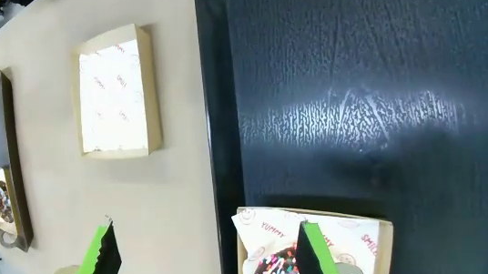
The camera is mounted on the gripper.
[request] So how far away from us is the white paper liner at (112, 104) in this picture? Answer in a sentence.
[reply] In camera coordinates, the white paper liner at (112, 104) has a depth of 16.1 in.
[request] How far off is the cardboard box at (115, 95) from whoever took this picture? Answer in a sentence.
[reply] The picture puts the cardboard box at (115, 95) at a depth of 16.0 in.
